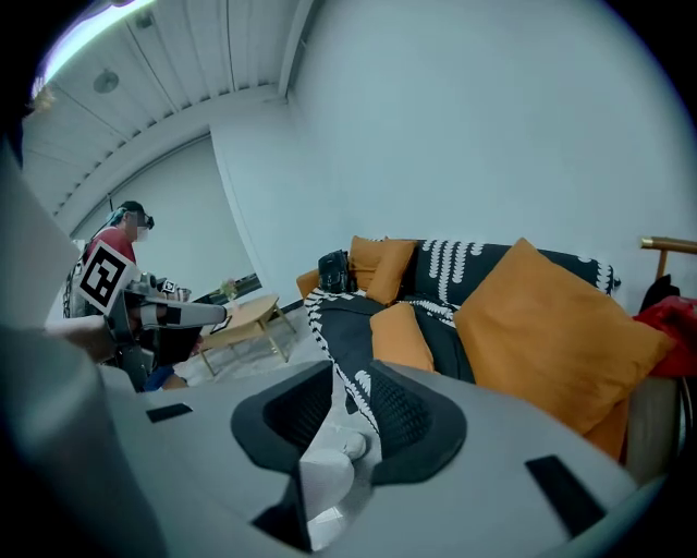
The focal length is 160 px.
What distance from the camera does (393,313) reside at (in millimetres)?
597

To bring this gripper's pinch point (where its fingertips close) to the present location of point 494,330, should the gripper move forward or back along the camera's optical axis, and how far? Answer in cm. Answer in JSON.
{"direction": "forward", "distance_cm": 22.0}

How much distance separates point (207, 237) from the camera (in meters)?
1.555

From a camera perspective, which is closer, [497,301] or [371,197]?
[497,301]

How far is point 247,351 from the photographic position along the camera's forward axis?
1449 millimetres

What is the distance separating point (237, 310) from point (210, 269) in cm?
89.4

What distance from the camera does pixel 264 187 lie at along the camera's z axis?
5.115ft

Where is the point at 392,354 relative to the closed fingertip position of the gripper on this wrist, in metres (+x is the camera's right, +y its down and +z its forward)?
(0.124, 0.152, 0.326)

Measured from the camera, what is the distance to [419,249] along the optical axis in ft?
2.705

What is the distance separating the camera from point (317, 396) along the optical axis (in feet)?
0.296

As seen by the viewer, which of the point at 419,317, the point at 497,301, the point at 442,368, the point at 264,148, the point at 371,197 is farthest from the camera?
the point at 264,148

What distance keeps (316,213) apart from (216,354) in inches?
80.33

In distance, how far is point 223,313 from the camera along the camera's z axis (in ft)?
0.617

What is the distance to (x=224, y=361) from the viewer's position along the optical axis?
137.7cm

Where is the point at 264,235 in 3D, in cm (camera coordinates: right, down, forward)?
(-96.8, -50.7, 168.9)

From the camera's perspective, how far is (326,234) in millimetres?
1893

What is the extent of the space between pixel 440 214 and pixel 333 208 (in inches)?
48.72

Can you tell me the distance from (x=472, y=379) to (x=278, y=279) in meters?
1.933

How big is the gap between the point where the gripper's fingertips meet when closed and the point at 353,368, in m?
0.533

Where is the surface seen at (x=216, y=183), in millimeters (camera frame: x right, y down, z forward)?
(-1577, -1145, 1450)

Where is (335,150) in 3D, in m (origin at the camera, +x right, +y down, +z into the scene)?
(-0.125, -1.104, 1.184)

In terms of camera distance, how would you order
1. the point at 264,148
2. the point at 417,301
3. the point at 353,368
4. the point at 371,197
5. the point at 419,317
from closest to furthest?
the point at 353,368, the point at 419,317, the point at 417,301, the point at 371,197, the point at 264,148

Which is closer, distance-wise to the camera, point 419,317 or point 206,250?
point 419,317

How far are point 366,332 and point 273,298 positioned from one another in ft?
3.029

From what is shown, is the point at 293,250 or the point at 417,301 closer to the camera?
the point at 417,301

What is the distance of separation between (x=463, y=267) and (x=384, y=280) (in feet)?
1.231

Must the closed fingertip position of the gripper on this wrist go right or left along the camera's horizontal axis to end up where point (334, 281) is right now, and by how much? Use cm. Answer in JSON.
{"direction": "left", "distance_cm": 10.3}
